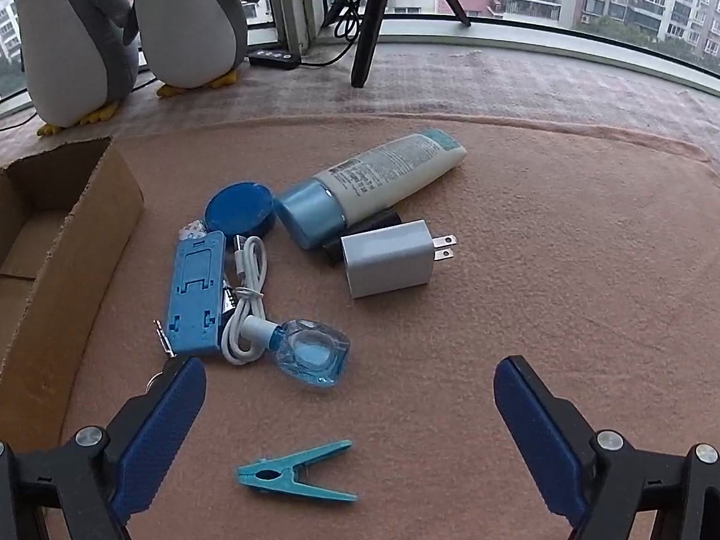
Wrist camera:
Input: how wide the blue cap located at <309, 212> is, in cm? Tell me briefly.
Output: Maybe 3.4 cm.
Input: For the white charger and the blue cap located at <309, 212>, which is farther from the camera? Answer in a sentence.
Output: It would be the blue cap.
Input: If I'm looking through this camera, how far away is the teal clothespin, in cm? Tell me briefly.
Output: 15.6 cm.
